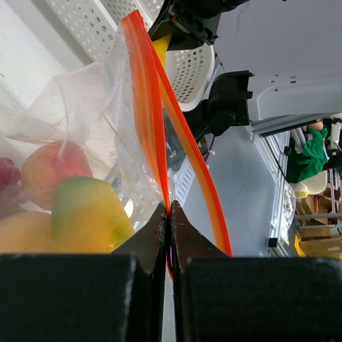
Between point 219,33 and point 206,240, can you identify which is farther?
point 219,33

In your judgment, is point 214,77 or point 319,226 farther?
point 319,226

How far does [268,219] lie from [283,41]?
1.591 feet

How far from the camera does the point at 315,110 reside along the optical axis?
41.4cm

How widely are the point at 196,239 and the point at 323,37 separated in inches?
28.23

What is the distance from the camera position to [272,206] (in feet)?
2.862

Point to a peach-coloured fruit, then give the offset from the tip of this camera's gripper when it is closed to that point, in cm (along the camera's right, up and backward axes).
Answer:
(48, 167), offset (-10.7, 2.2, -9.5)

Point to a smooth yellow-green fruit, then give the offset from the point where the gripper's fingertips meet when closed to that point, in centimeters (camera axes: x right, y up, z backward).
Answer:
(87, 214), offset (-5.5, -1.0, -3.9)

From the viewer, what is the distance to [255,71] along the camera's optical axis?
74.7 centimetres

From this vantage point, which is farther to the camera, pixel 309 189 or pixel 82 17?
pixel 309 189

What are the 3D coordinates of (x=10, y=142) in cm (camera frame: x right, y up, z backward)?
(-16.6, 3.0, -28.7)

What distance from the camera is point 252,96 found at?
0.421 m

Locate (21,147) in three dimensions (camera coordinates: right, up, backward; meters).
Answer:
(-0.158, 0.024, -0.293)

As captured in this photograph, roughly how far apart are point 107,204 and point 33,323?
164mm

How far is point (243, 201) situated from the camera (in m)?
0.711

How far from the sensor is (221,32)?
0.701 meters

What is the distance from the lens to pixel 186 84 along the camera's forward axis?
503mm

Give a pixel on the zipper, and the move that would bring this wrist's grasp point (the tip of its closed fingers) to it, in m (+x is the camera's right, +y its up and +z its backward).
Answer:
[147, 121], offset (-0.010, 0.043, 0.014)

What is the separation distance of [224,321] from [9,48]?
0.368m

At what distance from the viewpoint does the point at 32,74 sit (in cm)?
32.4
